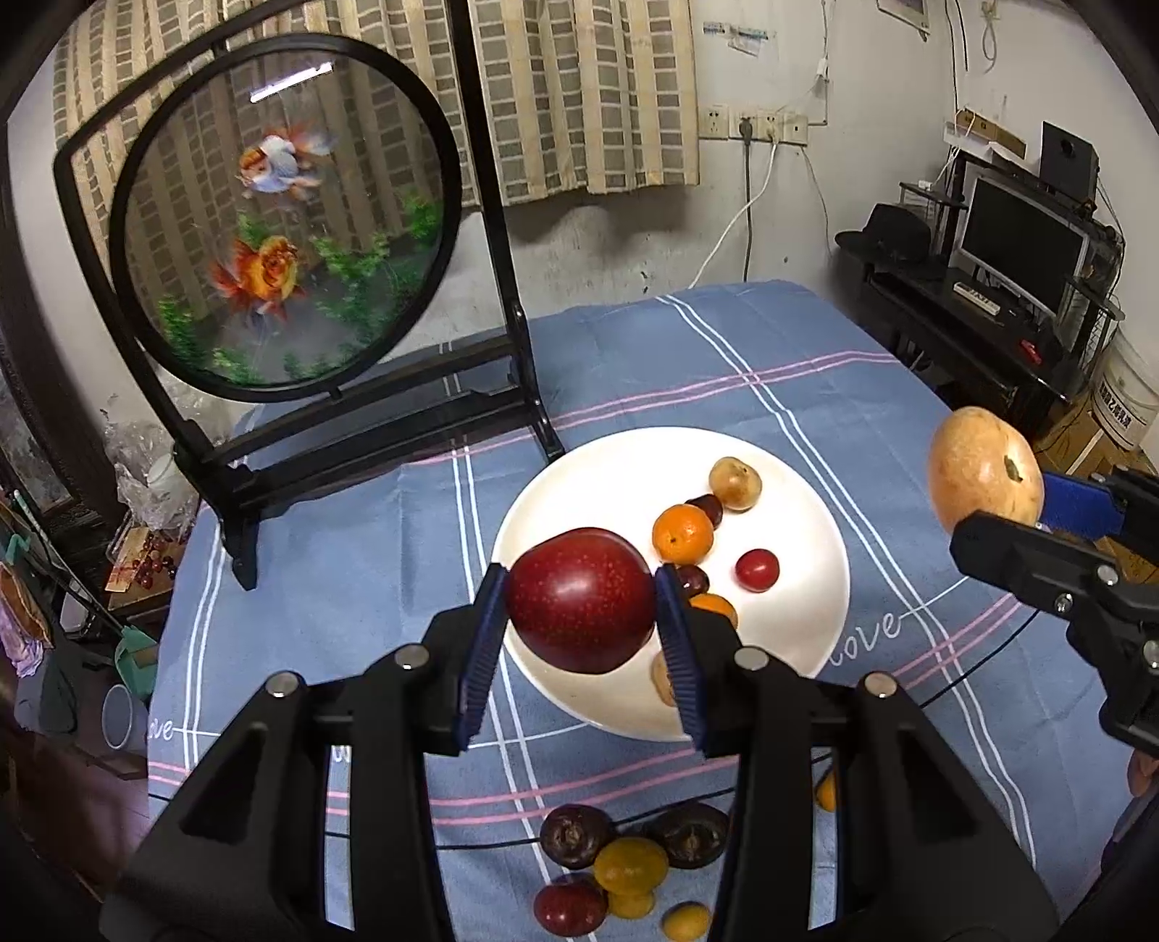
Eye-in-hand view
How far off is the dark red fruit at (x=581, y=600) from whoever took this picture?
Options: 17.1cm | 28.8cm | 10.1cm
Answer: 10.1cm
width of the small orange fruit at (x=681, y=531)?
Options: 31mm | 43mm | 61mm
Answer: 43mm
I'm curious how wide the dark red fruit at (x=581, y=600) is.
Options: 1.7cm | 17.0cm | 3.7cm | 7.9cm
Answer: 3.7cm
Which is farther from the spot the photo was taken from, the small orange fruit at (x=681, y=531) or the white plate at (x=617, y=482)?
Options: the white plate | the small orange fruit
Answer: the white plate
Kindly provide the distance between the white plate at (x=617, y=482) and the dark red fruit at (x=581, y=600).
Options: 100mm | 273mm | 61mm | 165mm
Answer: 273mm
